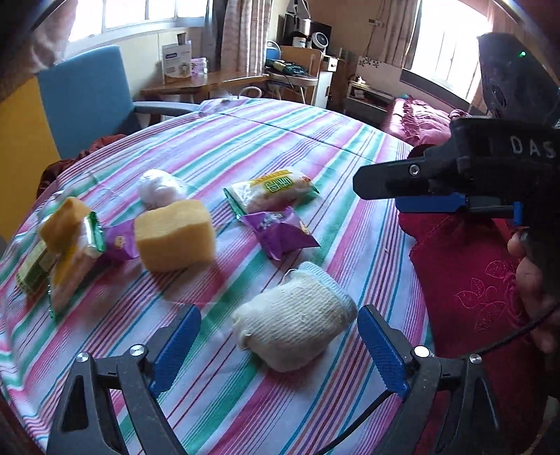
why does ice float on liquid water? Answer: Ice is less dense than liquid water.
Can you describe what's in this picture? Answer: A black gripper is reaching over a striped tablecloth with a crumpled pale item, a tan block and several small wrapped packets on it, in a room with chairs and curtains.
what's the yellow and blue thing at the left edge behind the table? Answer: It looks like the back of a chair.
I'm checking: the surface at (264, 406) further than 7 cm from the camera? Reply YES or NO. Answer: YES
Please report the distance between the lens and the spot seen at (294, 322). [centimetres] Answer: Depth: 11.8 cm.
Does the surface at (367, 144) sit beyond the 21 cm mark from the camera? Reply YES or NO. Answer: YES
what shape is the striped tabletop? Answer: It's rounded, like a circle or oval.
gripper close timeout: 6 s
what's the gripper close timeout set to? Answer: It's set to 6 s.
